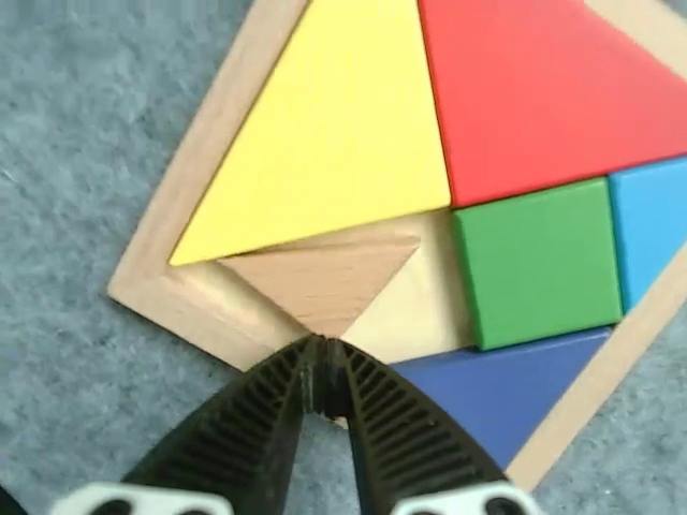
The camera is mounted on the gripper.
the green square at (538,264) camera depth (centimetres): 11
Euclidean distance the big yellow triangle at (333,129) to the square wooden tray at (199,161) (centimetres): 3
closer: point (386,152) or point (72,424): point (386,152)
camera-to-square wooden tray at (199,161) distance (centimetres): 11
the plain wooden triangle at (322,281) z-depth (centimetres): 12
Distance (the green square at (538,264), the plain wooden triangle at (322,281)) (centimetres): 5
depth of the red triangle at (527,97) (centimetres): 10
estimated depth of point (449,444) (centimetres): 9
